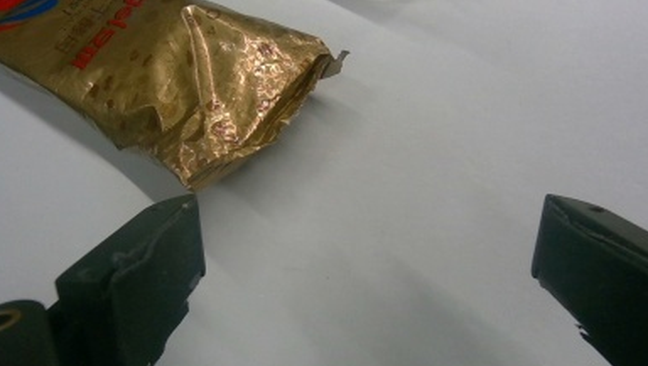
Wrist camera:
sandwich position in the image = not in view
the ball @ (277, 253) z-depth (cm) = ball not visible
camera-to-packet @ (172, 80) distance (cm) = 13.6
